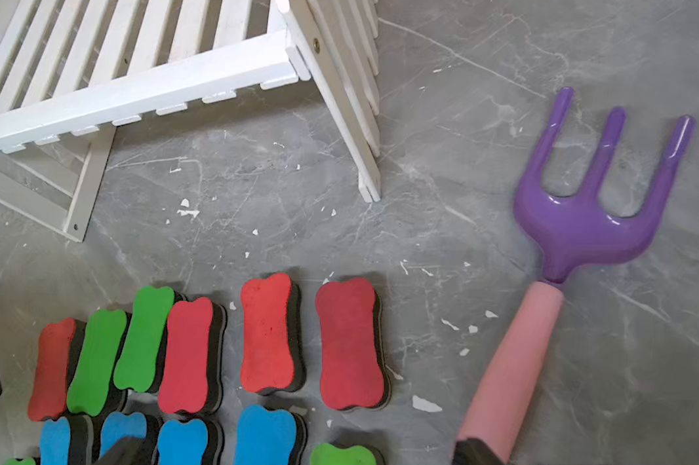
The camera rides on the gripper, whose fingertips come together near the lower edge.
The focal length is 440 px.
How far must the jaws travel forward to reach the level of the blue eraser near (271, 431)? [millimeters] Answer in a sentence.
The forward offset of the blue eraser near (271, 431) from the gripper's fingertips along the approach axis is 115 millimeters.
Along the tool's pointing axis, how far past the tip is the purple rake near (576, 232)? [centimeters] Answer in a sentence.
The approach depth from the fingertips to the purple rake near (576, 232) is about 15.5 centimeters.
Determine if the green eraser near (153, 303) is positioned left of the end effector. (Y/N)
Y
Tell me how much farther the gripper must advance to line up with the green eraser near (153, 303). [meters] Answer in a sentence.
The green eraser near (153, 303) lies ahead of the gripper tips, along the gripper axis, by 0.200 meters.
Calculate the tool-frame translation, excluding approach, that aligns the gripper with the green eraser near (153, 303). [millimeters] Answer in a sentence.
Move the gripper 103 millimeters to the left and 115 millimeters down.
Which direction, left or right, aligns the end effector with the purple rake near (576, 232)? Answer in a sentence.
Relative to the gripper, the purple rake near (576, 232) is on the right.
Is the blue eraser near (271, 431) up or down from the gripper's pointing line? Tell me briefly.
Move the gripper down.
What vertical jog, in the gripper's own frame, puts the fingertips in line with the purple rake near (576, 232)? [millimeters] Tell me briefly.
Move the gripper 33 millimeters down.
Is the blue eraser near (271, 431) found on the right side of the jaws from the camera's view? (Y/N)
N
